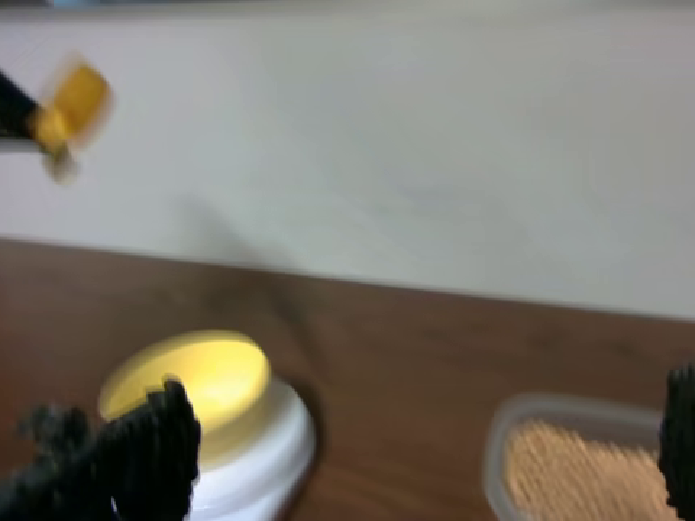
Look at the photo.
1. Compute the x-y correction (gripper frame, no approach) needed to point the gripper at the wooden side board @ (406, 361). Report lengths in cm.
left 1.8 cm; down 24.5 cm
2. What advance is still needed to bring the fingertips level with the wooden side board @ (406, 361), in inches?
13.8 in
